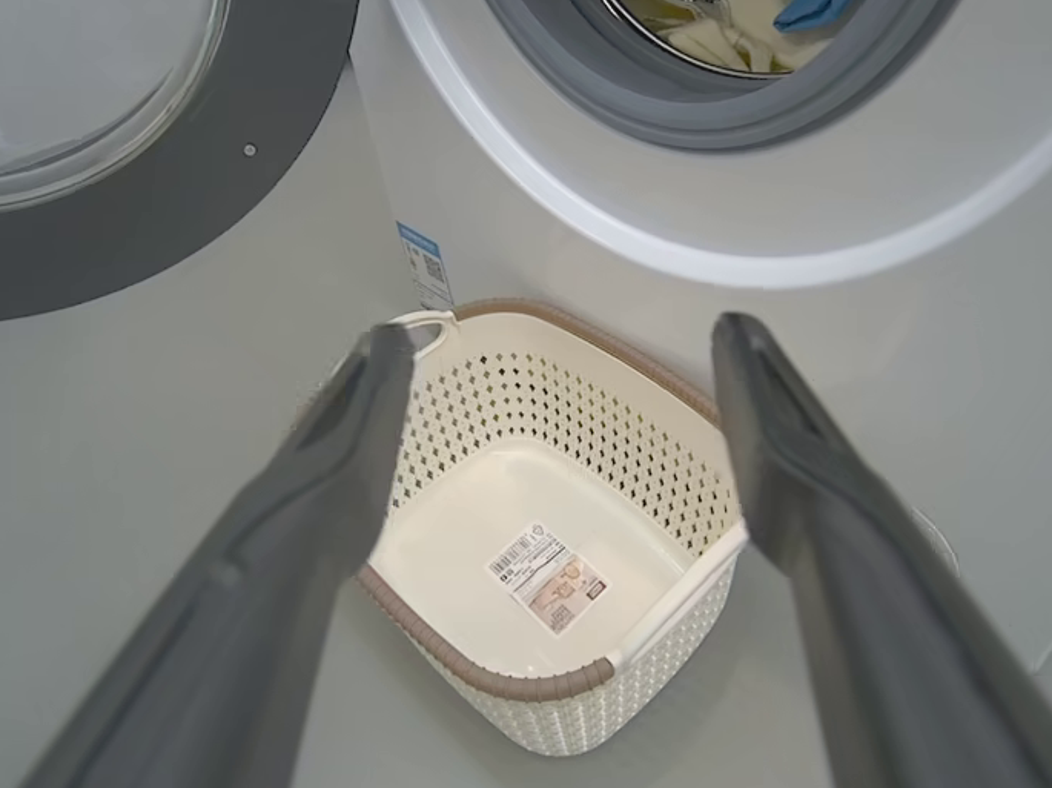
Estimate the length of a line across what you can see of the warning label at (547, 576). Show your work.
Physical size ≈ 7.7 cm
Edge pixels: (513, 542), (581, 610)
Size in the image = √((581 - 513)² + (610 - 542)²) = 96 px
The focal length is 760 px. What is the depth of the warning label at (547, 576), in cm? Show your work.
Distance = focal length · physical size / size in the image = 760 · 7.7 / 96 = 61.0 cm
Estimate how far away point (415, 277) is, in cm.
77.0
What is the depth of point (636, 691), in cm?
44.5
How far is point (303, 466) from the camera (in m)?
0.084
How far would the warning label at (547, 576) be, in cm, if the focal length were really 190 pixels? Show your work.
Distance = focal length · physical size / size in the image = 190 · 7.7 / 96 = 15.2 cm
